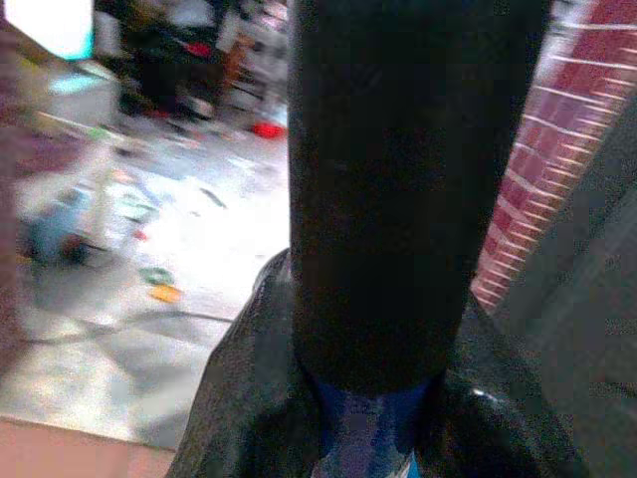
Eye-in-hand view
What depth would a depth sensor at the camera report for the spot at pixel 398,434?
6.6 cm
how far away is the spot at pixel 342,374 from the camera in this shot
5.8 cm
Camera distance of the spot at pixel 371,434?
6.5 cm
Please give distance of the spot at pixel 391,411 from the spot at pixel 23,387.
113.3 cm
Pick the farther one: the spot at pixel 391,411 or the spot at pixel 23,387.
the spot at pixel 23,387
How much distance separates the camera from the spot at pixel 345,451?
6.8 cm
In the actual world, the spot at pixel 371,434 is how far from the spot at pixel 345,451?
0.7 cm
